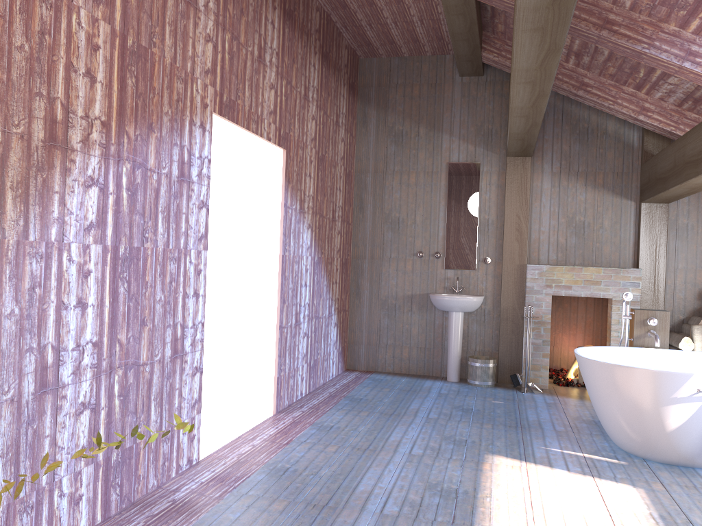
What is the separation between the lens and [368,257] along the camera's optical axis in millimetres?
7056

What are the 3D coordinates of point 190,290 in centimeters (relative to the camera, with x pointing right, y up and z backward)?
(-94, -16, -355)

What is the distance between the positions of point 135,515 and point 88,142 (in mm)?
1769

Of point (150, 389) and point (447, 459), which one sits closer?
point (150, 389)

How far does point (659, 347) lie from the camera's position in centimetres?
494

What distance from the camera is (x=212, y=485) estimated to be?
335 centimetres

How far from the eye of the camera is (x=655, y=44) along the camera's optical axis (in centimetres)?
428

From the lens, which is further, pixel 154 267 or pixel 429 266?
pixel 429 266

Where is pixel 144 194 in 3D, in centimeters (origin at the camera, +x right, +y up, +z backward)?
(-104, 35, -307)

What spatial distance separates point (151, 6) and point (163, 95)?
43cm

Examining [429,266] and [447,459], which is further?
[429,266]

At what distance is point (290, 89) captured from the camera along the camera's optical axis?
16.4 feet

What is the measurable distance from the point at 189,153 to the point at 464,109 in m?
4.12

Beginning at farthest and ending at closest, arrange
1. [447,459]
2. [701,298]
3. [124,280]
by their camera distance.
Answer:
[701,298] > [447,459] > [124,280]

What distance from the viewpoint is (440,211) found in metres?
6.86

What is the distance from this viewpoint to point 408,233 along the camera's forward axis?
6941 mm

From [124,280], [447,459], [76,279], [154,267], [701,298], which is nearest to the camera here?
[76,279]

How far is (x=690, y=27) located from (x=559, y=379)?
3.90 m

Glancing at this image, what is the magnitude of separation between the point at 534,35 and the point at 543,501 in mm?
2473

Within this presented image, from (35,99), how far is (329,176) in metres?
3.91

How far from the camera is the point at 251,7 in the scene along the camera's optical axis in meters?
4.21

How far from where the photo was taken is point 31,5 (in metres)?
2.32

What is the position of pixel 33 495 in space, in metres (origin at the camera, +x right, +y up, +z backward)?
(-1.27, -0.93, -2.43)
